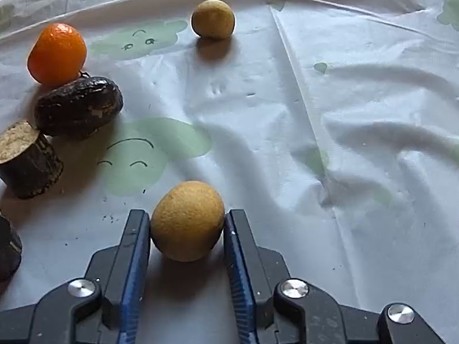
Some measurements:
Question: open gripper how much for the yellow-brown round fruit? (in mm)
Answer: 23 millimetres

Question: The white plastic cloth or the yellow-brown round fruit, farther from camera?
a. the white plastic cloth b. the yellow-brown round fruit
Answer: a. the white plastic cloth

